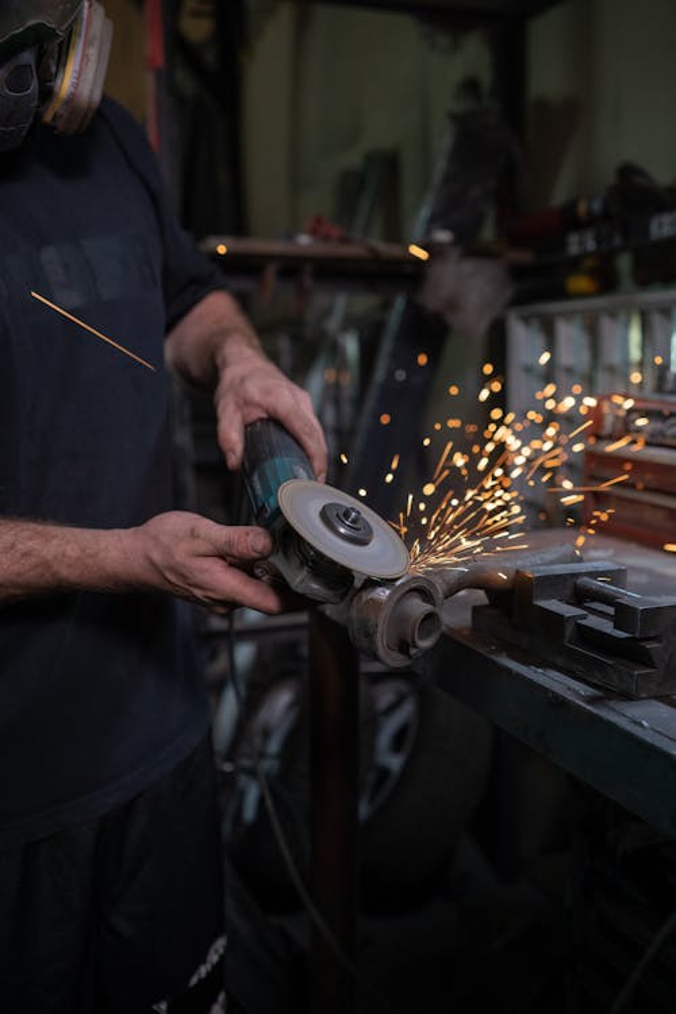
the grinding disc seen at (334,544) estimated length ... 12 centimeters
the grinding disc seen at (334,544) depth (from camera) ... 122 centimeters
